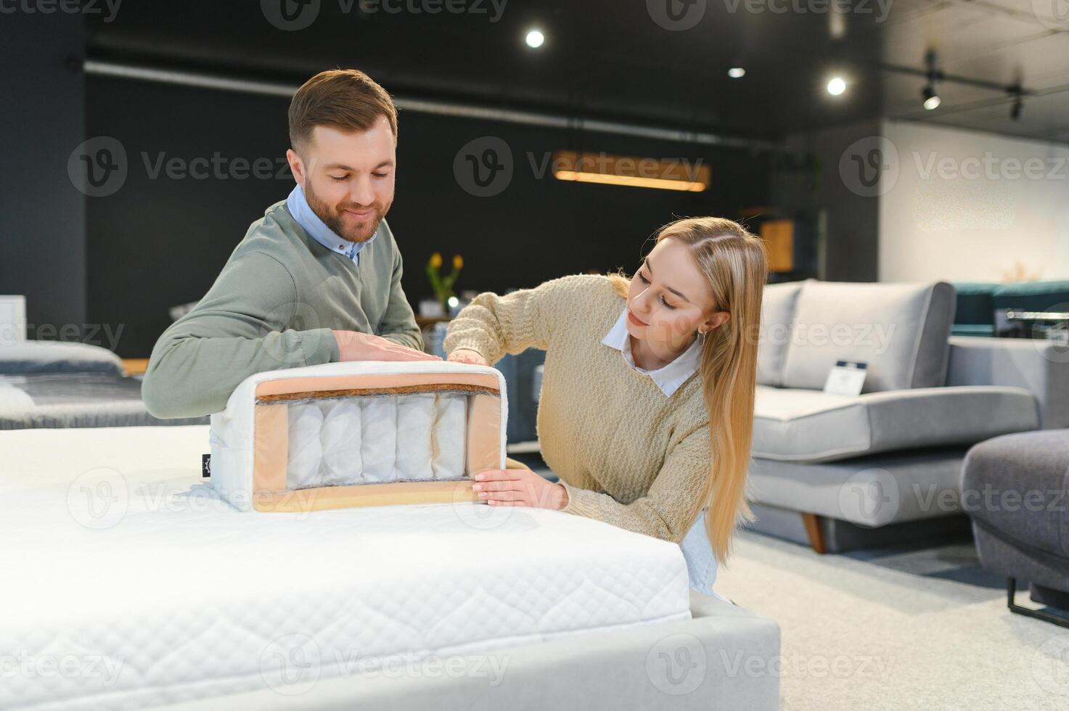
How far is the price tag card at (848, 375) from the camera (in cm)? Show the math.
Edge pixels: (826, 378), (866, 378)
Real span ~ 16.8 cm
Apparent span = 866 - 826 = 40 px
Focal length ~ 870 px
Depth = focal length * real span / apparent span = 870 * 16.8 / 40 = 365.4 cm
